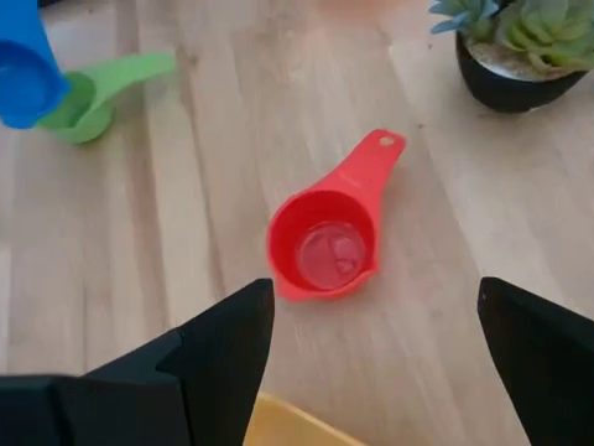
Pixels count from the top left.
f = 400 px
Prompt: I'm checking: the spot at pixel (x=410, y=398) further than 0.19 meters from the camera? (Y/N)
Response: Y

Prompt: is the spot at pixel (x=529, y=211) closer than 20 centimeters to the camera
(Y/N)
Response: N

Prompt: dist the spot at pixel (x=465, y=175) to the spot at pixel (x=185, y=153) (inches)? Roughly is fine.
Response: 10

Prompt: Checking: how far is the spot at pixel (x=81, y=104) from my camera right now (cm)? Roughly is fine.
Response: 38

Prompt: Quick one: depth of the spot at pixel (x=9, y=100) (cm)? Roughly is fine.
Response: 33

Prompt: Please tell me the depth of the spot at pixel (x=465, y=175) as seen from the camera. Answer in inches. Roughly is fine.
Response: 12

